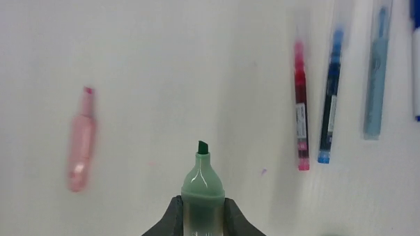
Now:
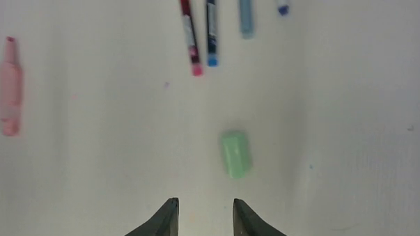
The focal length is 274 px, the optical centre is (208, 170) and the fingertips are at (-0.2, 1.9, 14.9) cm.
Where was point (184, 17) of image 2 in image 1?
[298, 105]
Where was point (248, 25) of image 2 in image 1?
[376, 128]
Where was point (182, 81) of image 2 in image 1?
[282, 171]
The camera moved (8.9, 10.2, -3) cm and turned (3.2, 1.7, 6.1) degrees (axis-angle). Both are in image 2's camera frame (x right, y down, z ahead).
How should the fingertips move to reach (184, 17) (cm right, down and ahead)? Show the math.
In image 1: (298, 105)
Lens distortion: small
Corrected for the turn = (298, 105) rotated by (-3.2, -1.7, -6.1) degrees = (282, 113)
Disparity in x = 282 - 184 = 98 px
Pixels from centre = 282 - 208 = 74 px
Depth = (focal length × move right - pixels from centre × move ahead) / disparity = (274 × 8.9 - 74 × (-3)) / 98 = (2438.6 - (-222)) / 98 = 2660.6 / 98 = 27.1 cm
Right of the camera ≈ -2.4 cm
Down from the camera ≈ -15.3 cm
Offset = (right, down, depth) - fingertips = (-2.4, -15.3, 27.1) - (-0.2, 1.9, 14.9) = (-2.2, -17.2, 12.2) cm
Between the fingers? no
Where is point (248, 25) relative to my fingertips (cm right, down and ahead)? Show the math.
In image 1: (376, 128)
Lens distortion: small
Corrected for the turn = (376, 128) rotated by (-3.2, -1.7, -6.1) degrees = (359, 127)
Disparity in x = 359 - 248 = 111 px
Pixels from centre = 359 - 208 = 151 px
Depth = (focal length × move right - pixels from centre × move ahead) / disparity = (274 × 8.9 - 151 × (-3)) / 111 = (2438.6 - (-453)) / 111 = 2891.6 / 111 = 26.1 cm
Right of the camera = (x - centre x) × depth / focal length = (248 - 208) × 26.1 / 274 = 3.8 cm
Down from the camera = (y - centre y) × depth / focal length = (25 - 170) × 26.1 / 274 = -13.8 cm
Offset = (right, down, depth) - fingertips = (3.8, -13.8, 26.1) - (-0.2, 1.9, 14.9) = (4.0, -15.7, 11.2) cm
Between the fingers? no
